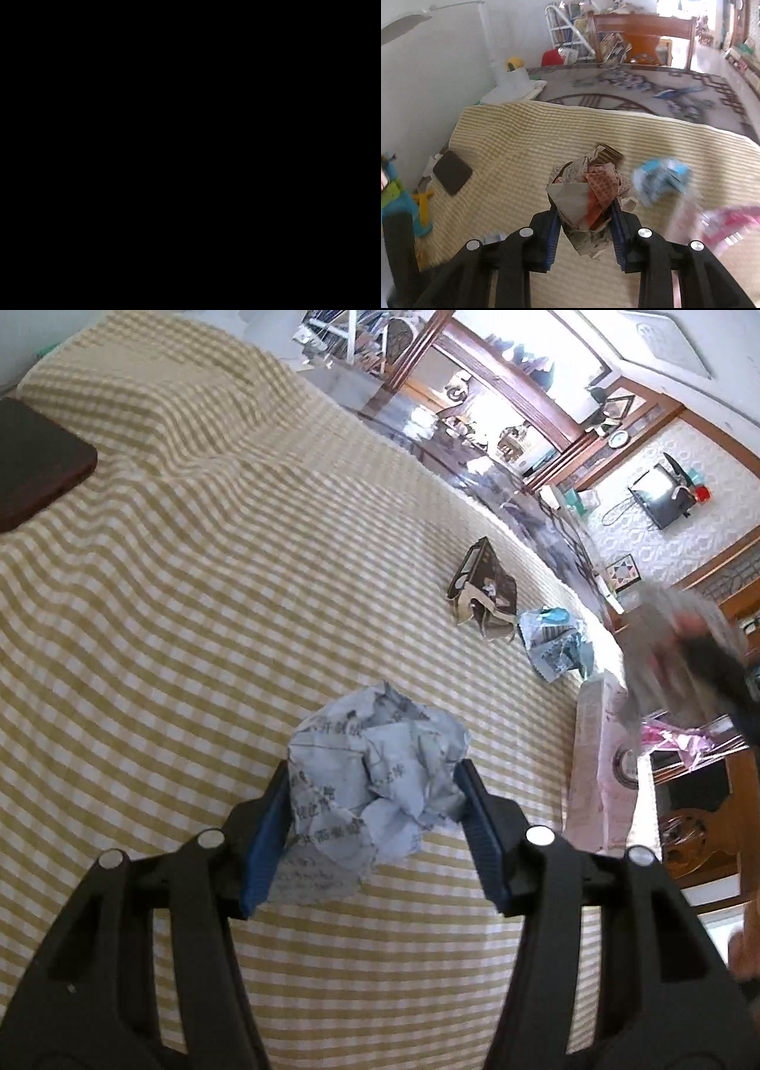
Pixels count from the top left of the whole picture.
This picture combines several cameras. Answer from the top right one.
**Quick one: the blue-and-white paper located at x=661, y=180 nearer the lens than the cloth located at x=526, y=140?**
Yes.

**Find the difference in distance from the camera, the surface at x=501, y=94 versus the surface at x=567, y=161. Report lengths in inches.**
7.9 inches.

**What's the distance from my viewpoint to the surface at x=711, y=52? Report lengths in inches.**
99.2 inches.

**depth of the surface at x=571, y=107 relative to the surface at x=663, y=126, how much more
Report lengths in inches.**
3.9 inches.

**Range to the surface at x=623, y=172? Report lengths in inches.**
11.0 inches.

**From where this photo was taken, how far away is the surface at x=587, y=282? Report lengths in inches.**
7.2 inches.

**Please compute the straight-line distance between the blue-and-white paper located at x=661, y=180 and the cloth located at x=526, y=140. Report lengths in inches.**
11.3 inches.

